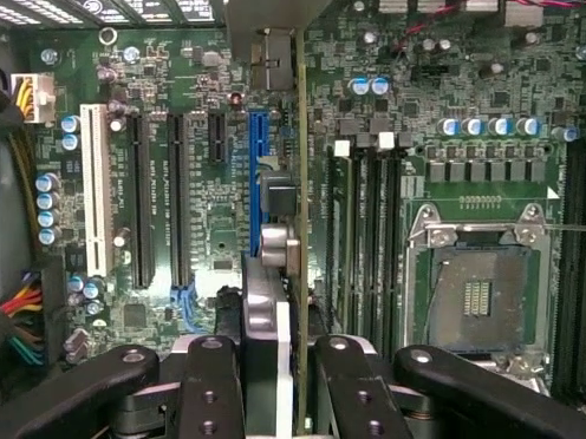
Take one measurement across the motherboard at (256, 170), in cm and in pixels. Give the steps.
Real span ≈ 27.3 cm
Opposite edges: (38, 164), (565, 180)
Apparent span = √((565 − 38)² + (180 − 164)²) = 527 px
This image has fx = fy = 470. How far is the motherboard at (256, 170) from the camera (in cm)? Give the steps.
Depth = focal length × real span / apparent span = 470 × 27.3 / 527 = 24.3 cm
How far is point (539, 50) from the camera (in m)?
0.233
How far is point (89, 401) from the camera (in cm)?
8.5
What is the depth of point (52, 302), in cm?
22.9
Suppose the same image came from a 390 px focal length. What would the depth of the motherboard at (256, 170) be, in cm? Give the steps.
Depth = focal length × real span / apparent span = 390 × 27.3 / 527 = 20.2 cm
